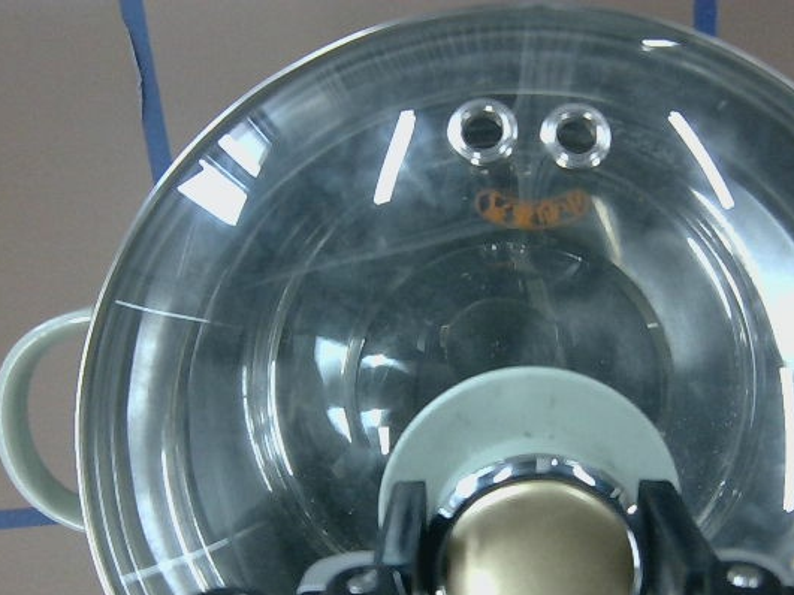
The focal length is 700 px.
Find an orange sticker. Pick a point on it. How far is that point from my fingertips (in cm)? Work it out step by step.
Where the fingertips would meet: at (533, 526), depth ≈ 15.9 cm
Orange sticker: at (528, 216), depth ≈ 20.5 cm
Forward = object depth − fingertip depth = 20.5 − 15.9 = 4.6 cm
Right of the fingertips ≈ 0.2 cm
Down from the fingertips ≈ -8.0 cm
Distance = √(forward² + right² + down²) = √(4.6² + 0.2² + (-8.0)²) = 9.2 cm
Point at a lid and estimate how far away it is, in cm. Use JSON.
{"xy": [582, 190], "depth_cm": 20.1}
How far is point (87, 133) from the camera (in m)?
0.305
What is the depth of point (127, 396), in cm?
18.8
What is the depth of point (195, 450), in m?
0.203
